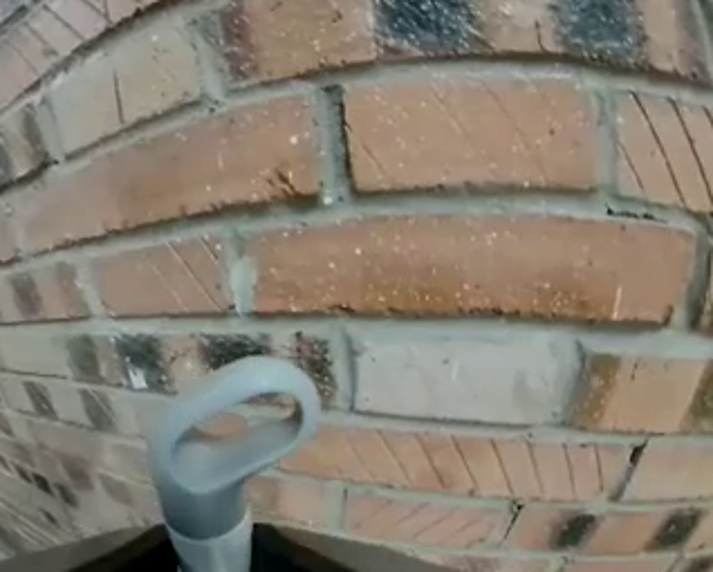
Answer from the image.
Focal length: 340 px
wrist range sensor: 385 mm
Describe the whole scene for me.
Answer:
A brick wall fills nearly the whole view, with orange-tan, pale and dark-patched bricks set in grey mortar. A grey handle with an oval loop at its top sticks up in front of it near the bottom. Some dark shapes show along the bottom edge, and the wall looks curved, probably from the wide lens.
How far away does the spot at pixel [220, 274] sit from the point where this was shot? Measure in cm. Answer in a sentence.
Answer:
From where the picture was taken, the spot at pixel [220, 274] is about 18.1 centimeters away.
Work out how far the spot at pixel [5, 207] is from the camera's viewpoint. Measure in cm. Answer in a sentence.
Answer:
The distance between the lens and the spot at pixel [5, 207] is 17.7 centimeters.
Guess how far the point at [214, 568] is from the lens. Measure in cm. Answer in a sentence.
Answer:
In camera coordinates, the point at [214, 568] has a depth of 7.1 centimeters.
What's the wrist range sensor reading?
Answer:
385 mm
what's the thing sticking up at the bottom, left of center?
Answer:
a grey handle with a loop
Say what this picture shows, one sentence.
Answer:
A close view of a weathered brick wall with a grey loop-ended handle standing in front of it.
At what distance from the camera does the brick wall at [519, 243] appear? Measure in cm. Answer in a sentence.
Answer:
The depth of the brick wall at [519, 243] is 16.5 centimeters.
